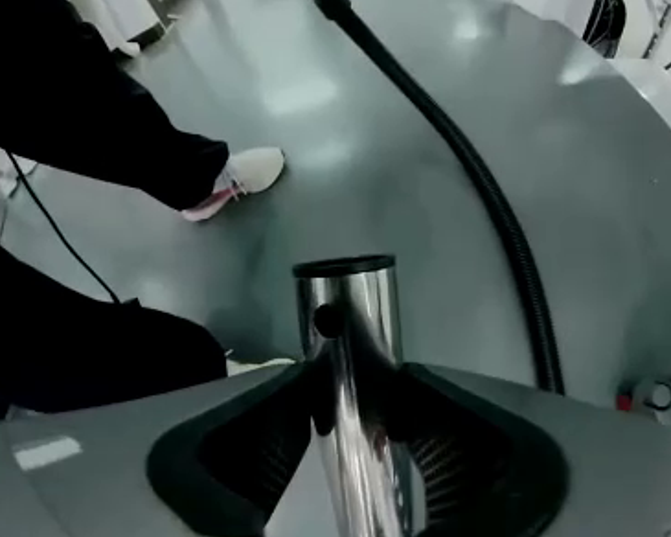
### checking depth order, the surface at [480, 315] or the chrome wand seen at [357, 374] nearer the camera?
chrome wand seen at [357, 374]

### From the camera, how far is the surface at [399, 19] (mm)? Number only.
717

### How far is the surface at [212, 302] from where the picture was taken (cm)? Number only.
52.6

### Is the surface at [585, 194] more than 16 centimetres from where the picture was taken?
Yes.

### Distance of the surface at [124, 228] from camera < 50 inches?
Yes.

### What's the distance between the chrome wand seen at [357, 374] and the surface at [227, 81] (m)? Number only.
1.020

